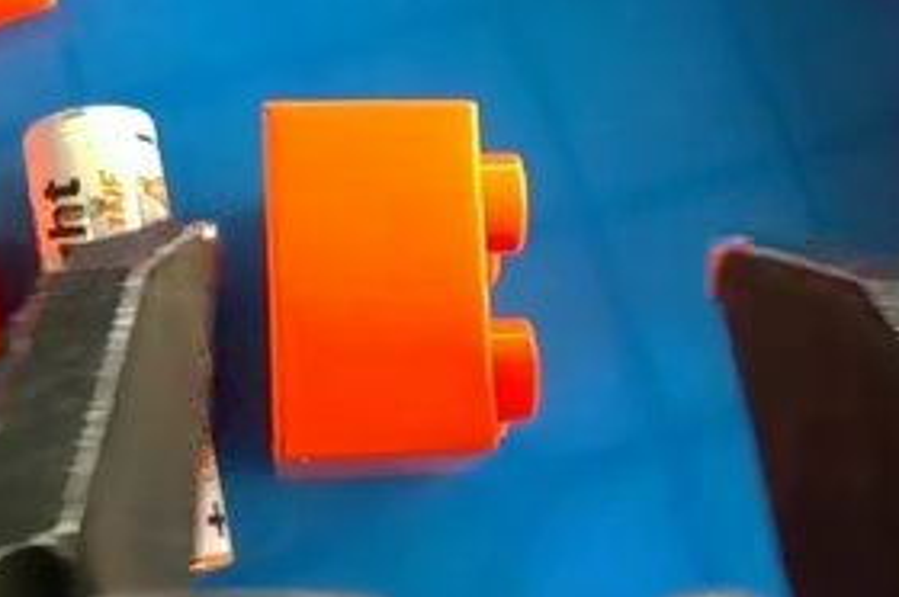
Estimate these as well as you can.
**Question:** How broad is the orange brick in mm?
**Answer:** 19

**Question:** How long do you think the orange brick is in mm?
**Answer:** 31

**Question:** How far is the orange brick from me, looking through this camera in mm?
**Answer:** 104

